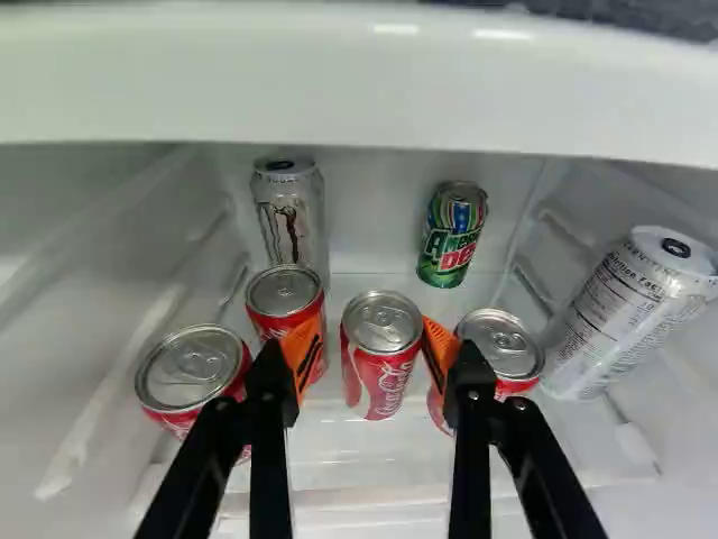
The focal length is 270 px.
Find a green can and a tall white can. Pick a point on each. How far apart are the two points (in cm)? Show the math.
Green can: pixel (451, 241), depth ≈ 30.0 cm
Tall white can: pixel (628, 319), depth ≈ 17.6 cm
Gap across the image ≈ 10.7 cm
Depth gap = 30.0 − 17.6 = 12.4 cm
Straight-line distance = √(gap across the image² + depth gap²) = √(10.7² + 12.4²) = 16.4 cm
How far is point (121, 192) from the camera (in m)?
0.17
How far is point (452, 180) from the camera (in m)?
0.31
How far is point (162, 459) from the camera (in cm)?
19.7
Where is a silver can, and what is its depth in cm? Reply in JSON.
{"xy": [292, 225], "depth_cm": 24.6}
